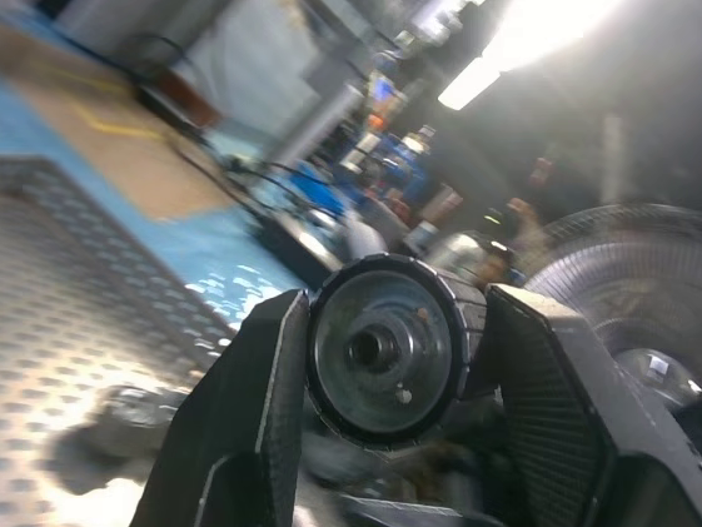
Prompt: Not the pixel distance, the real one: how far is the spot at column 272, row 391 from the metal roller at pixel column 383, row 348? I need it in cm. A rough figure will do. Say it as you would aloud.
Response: Three centimetres

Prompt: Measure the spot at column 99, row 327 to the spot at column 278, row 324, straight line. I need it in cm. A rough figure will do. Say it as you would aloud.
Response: Twenty-nine centimetres

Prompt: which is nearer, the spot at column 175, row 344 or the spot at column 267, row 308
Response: The spot at column 267, row 308

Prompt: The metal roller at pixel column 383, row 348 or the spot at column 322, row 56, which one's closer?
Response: The metal roller at pixel column 383, row 348

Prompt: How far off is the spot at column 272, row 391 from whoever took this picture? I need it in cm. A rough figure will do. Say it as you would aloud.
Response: Seven centimetres

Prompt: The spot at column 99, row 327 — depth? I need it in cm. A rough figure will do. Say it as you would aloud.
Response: Thirty-two centimetres

